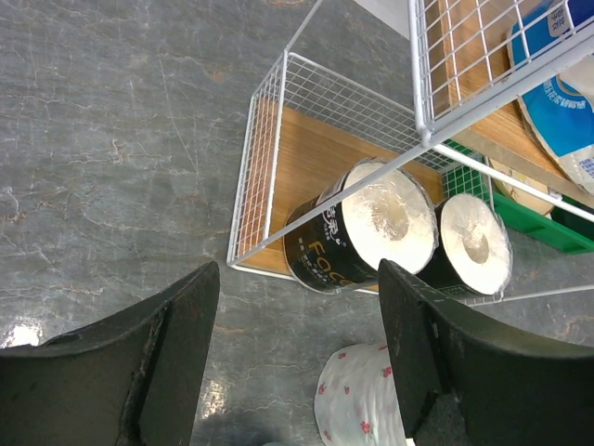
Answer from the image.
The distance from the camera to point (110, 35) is 346mm.
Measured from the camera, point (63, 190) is 288mm away.
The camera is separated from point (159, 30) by 374mm.
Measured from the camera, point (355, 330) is 390mm away.
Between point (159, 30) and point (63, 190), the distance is 199mm.
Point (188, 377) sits 109mm from the camera.
